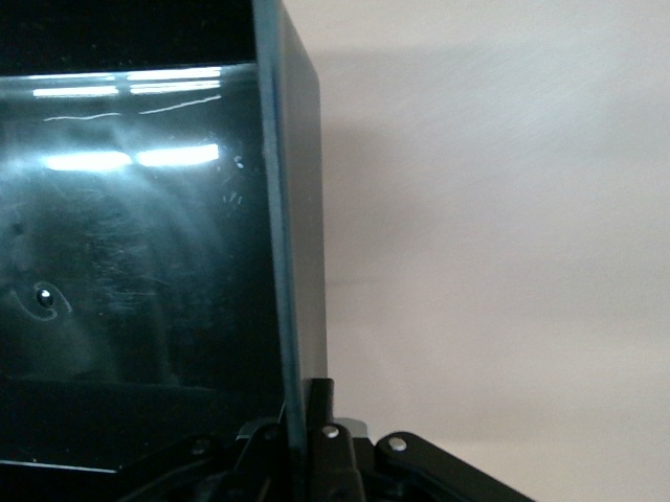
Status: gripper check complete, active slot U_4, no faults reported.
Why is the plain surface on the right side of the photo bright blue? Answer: It isn't bright blue; the surface on the right is a pale, slightly pinkish beige.
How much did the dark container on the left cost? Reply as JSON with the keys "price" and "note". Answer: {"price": null, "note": "The price can't be told from the photo."}
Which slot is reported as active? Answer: Slot U_4.
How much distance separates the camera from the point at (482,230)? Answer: Around 248 mm.
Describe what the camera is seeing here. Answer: A dark, glossy, open container fills the left side of the view, with bright light reflections and some scuffs inside it. To its right is a plain, pale surface with soft shadows. Black gripper parts with metal pins reach in from the bottom edge, on both sides of the container's side wall.
